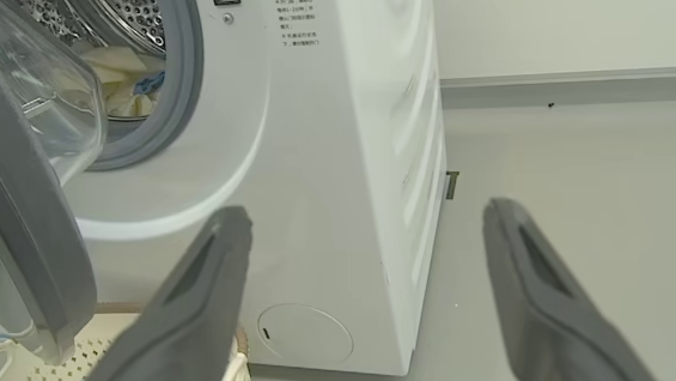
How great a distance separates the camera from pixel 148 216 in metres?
0.625

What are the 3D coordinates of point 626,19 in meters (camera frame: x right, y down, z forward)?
(0.490, -0.290, 0.965)

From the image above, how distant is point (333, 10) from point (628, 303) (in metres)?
0.528

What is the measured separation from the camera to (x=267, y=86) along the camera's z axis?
474 millimetres

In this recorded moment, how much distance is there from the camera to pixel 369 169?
1.643 ft

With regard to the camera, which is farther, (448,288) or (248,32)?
(448,288)

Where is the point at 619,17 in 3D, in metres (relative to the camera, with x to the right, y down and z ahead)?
(0.477, -0.294, 0.964)

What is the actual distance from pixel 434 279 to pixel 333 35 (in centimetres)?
46.1

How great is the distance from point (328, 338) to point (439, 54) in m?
0.610

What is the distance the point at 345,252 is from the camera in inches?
22.10

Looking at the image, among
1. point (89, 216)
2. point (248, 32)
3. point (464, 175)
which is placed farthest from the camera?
point (464, 175)

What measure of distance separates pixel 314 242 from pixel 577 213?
474 mm

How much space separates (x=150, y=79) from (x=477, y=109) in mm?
679

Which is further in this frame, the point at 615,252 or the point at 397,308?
the point at 615,252

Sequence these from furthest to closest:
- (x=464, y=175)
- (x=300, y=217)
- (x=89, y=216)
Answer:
(x=464, y=175), (x=89, y=216), (x=300, y=217)

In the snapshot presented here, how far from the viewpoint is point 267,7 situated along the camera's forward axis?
429 mm

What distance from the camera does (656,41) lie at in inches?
38.43

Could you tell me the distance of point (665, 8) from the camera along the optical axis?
0.944 metres

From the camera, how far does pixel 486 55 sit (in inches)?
41.07

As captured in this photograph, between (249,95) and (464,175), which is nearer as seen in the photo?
(249,95)

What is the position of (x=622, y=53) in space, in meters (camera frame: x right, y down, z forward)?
(0.498, -0.240, 0.999)

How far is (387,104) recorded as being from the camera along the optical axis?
55.4cm

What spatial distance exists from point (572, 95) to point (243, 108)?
2.741ft
